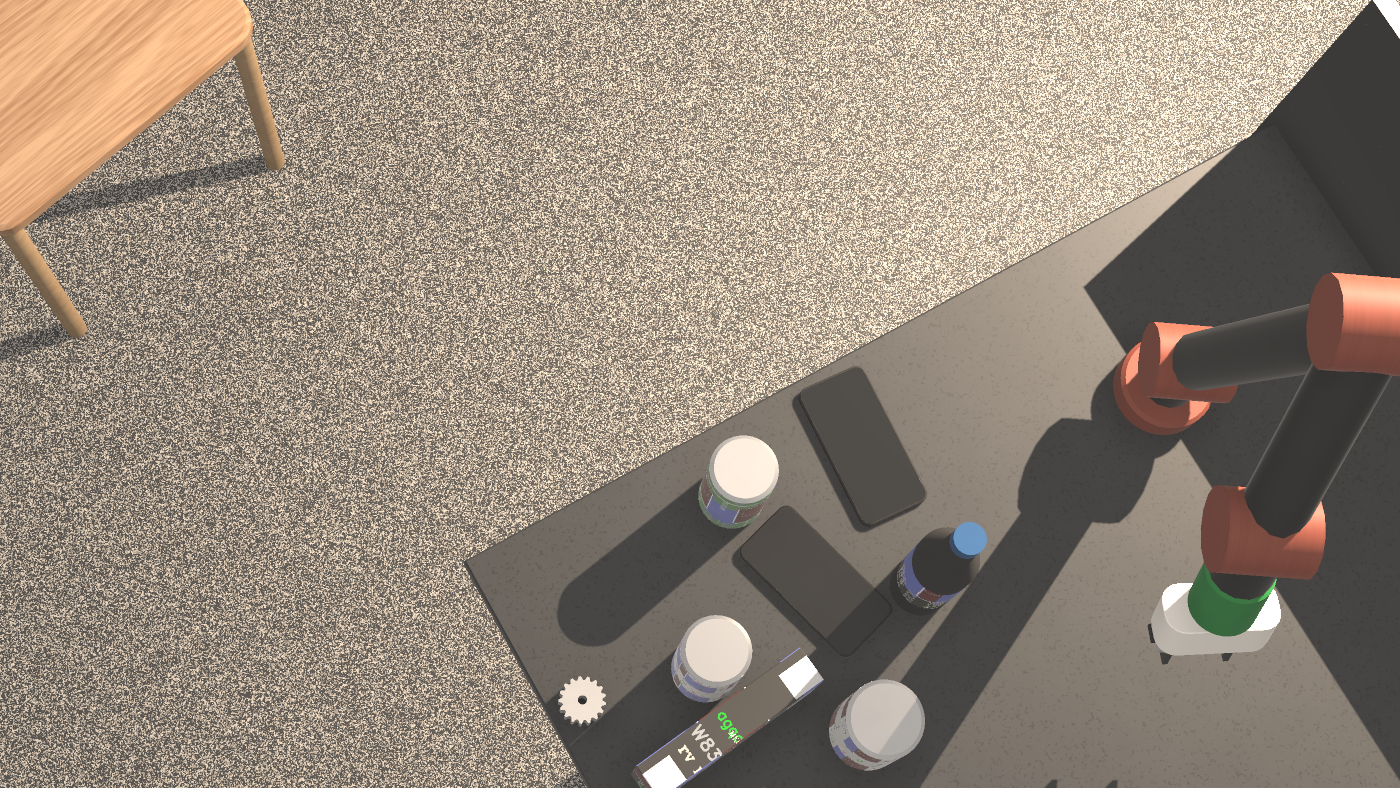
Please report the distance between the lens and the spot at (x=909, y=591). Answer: approx. 6.4 ft
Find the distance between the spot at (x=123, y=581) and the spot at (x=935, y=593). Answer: approx. 4.6 ft
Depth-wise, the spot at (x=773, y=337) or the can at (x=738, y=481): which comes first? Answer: the can at (x=738, y=481)
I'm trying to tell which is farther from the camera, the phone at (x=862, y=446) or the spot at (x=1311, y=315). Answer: the phone at (x=862, y=446)
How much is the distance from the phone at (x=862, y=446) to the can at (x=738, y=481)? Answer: approx. 0.6 ft
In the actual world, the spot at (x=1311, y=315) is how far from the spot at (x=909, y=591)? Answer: approx. 1.7 ft
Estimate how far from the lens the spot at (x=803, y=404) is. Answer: approx. 6.8 ft
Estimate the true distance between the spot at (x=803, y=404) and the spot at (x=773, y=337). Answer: approx. 3.3 ft
